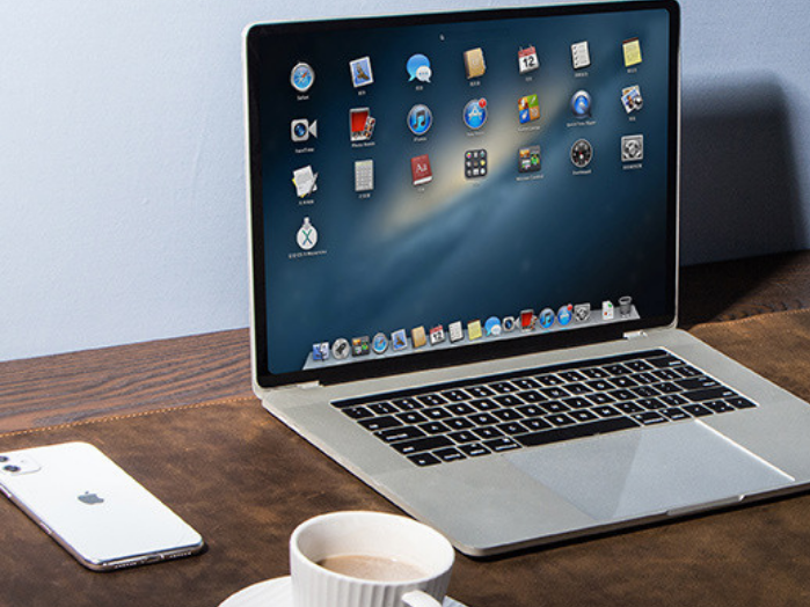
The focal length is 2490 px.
measured depth of the laptop keyboard at <538, 407> = 5.0 feet
the laptop keyboard at <538, 407> to the point at <647, 129> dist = 0.7 feet
point-to-point distance the point at <428, 494>–the laptop at <500, 275> = 0.7 feet
distance camera to the laptop at <500, 275> = 5.1 feet
dist the point at <531, 226> to the point at <522, 509> = 0.8 feet
the point at <522, 509> camera depth = 4.6 feet
distance from camera to the point at <647, 129> = 5.3 feet
